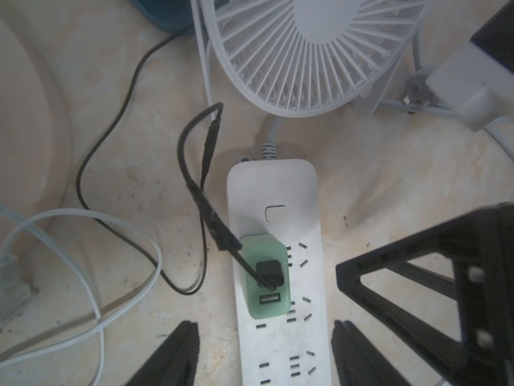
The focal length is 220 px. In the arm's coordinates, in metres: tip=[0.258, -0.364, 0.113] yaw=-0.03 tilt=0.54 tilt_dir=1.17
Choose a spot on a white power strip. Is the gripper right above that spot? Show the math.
White power strip: at (285, 342)
Going straight down, the gripper lands at: (245, 294)
Gap right in the image ≈ 0.037 m
Gap up in the image ≈ -0.051 m
Image right, in the arm's axes = (cos(yaw), sin(yaw)) = (cos(-0.03), sin(-0.03)) = (1.000, -0.030)
Image up, in the arm's axes = (-sin(yaw), cos(yaw)) = (0.030, 1.000)
Move = gap right × image right + gap up × image up = 0.037 × (1.000, -0.030) + (-0.051) × (0.030, 1.000) = (0.035, -0.052) m
New position = tip + move = (0.258, -0.364) + (0.035, -0.052) = (0.293, -0.416) m
Length of the move = √(0.035² + (-0.052)²) = 0.063 m
Lined up (within 0.02 m)? 0.063 ≥ 0.02, so no
